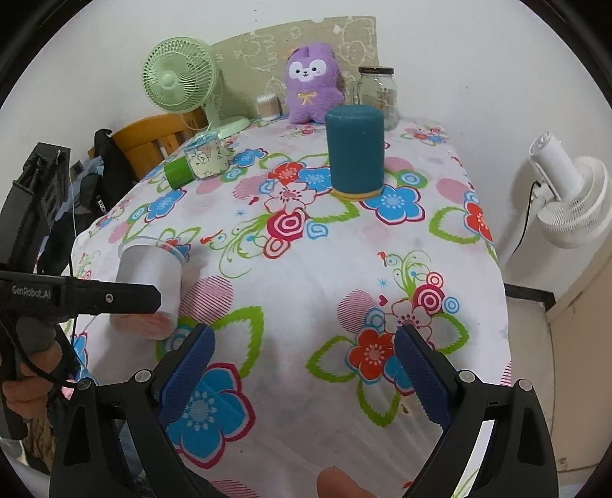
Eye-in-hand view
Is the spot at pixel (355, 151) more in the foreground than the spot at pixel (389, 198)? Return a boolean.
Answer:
true
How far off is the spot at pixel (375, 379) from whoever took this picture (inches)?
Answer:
5.7
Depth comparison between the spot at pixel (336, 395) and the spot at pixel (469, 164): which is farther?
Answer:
spot at pixel (469, 164)
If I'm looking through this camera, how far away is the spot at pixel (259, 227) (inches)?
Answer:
10.5
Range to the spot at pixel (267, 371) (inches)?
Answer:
6.4
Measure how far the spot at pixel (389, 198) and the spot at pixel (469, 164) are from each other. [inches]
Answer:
19.0
